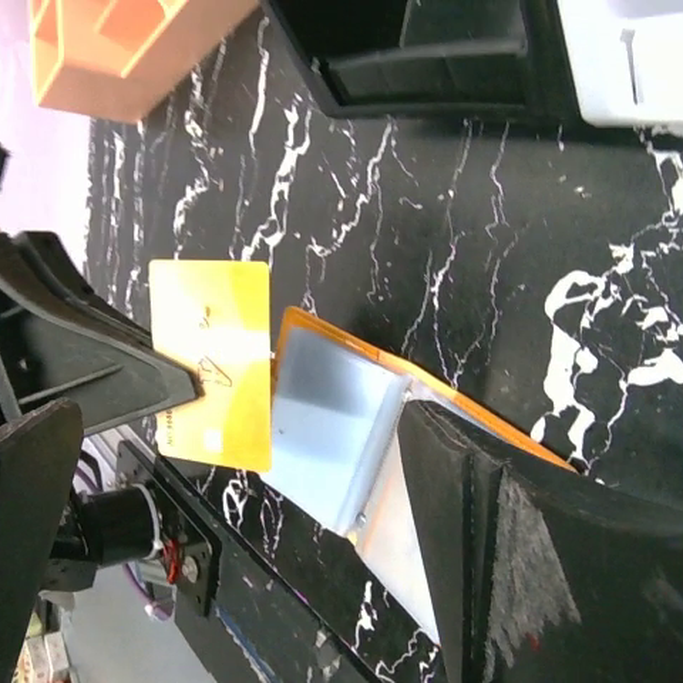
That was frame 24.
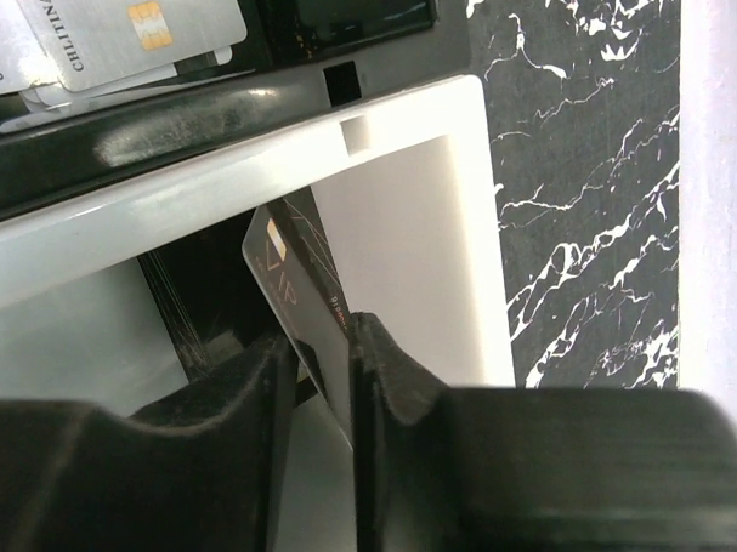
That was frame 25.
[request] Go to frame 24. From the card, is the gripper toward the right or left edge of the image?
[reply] Right.
